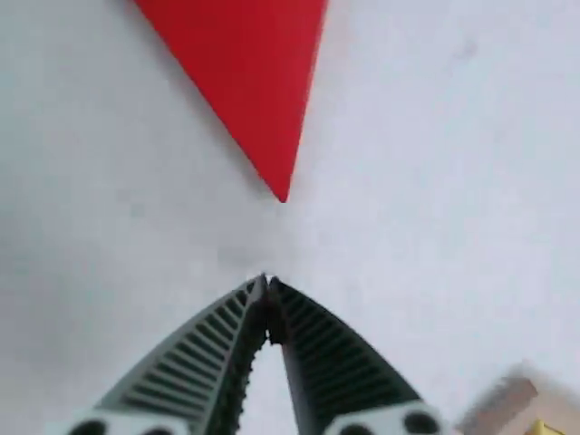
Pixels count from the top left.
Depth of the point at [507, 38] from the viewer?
4.7 inches

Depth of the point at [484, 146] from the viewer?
5.1 inches

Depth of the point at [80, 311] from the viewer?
5.4 inches

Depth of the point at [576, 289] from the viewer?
5.9 inches

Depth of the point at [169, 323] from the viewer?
5.5 inches

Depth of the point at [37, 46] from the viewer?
4.2 inches

